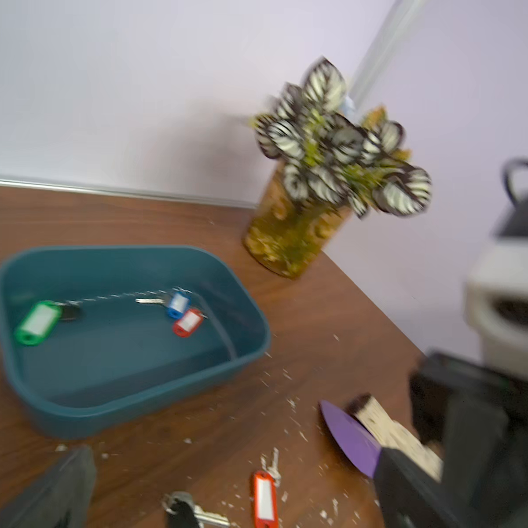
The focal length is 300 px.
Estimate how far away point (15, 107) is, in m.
0.388
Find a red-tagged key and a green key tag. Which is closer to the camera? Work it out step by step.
Red-tagged key: pixel (188, 323), depth ≈ 36.4 cm
Green key tag: pixel (35, 327), depth ≈ 27.5 cm
Compare the depths: 27.5 < 36.4
Closer to the camera: green key tag
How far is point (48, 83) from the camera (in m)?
0.390
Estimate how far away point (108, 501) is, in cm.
22.1
